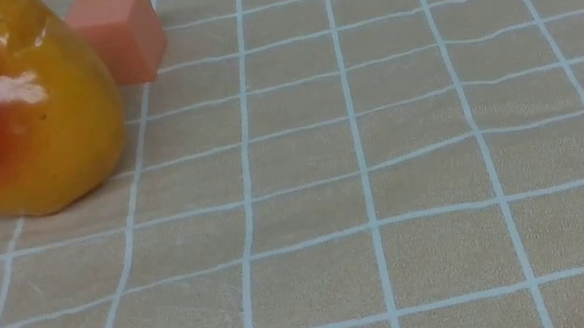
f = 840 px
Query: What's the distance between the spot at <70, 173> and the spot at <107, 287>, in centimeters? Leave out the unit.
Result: 5.4
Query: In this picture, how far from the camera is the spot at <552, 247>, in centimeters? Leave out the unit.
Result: 28.2
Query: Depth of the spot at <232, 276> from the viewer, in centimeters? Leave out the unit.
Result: 31.4
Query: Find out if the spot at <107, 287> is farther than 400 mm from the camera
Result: no
